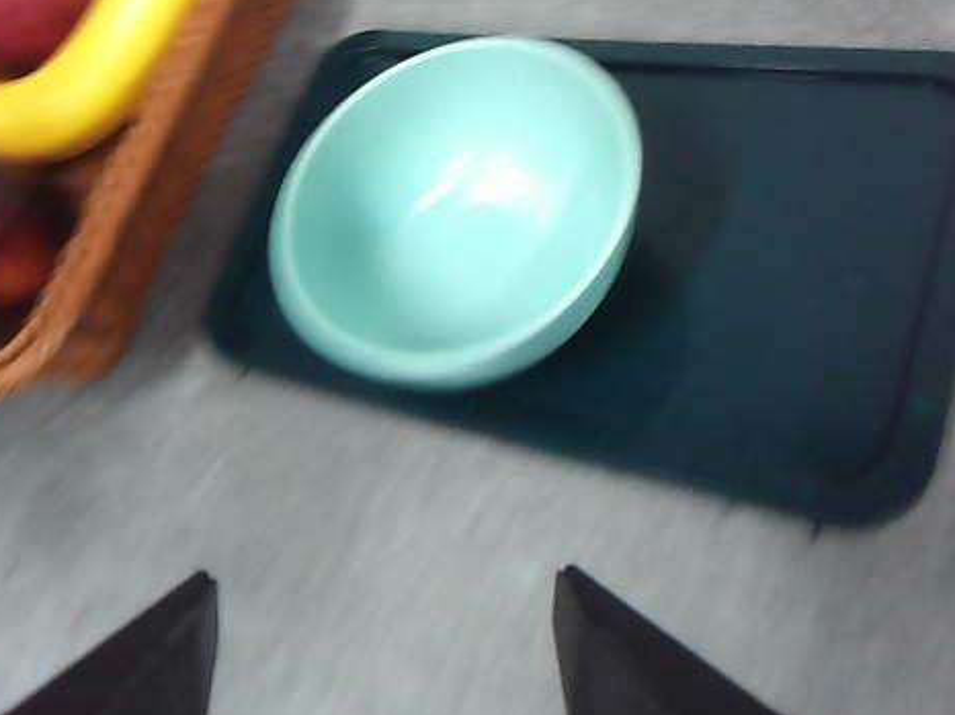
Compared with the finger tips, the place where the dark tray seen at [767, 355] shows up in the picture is higher.
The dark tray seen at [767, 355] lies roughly 21.4 centimeters from the fingertips.
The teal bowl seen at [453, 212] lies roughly 24.8 centimeters from the fingertips.
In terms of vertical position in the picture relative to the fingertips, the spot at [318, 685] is further down.
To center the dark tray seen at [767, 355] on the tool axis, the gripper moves 12.2 centimeters right and 2.8 centimeters down.
